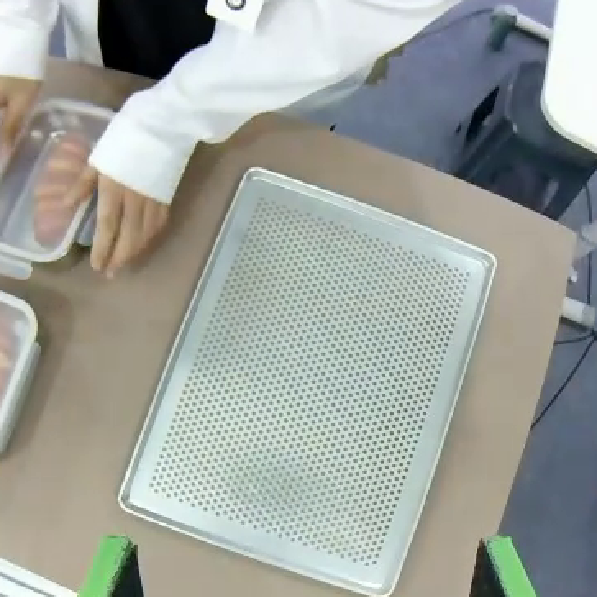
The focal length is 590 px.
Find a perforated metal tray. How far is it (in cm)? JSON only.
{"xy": [291, 445], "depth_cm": 62.6}
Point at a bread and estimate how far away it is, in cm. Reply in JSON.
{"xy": [68, 158], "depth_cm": 61.7}
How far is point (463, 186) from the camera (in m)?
0.676
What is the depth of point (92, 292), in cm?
63.1
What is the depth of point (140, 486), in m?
0.610
